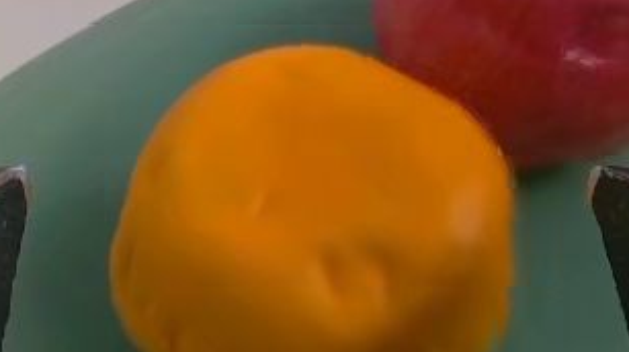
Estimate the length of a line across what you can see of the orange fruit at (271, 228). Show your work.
Physical size ≈ 6.2 cm
Opposite edges: (141, 156), (490, 349)
Size in pixels = sqrt((490 - 141)^2 + (349 - 156)^2) = 399 px
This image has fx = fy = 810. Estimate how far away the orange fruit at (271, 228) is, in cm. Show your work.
Depth = focal length * physical size / size in pixels = 810 * 6.2 / 399 = 12.6 cm
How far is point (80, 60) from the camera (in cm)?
22.3
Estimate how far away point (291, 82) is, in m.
0.137
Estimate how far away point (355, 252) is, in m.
0.116
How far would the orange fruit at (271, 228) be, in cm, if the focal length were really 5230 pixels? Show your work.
Depth = focal length * physical size / size in pixels = 5230 * 6.2 / 399 = 81.3 cm
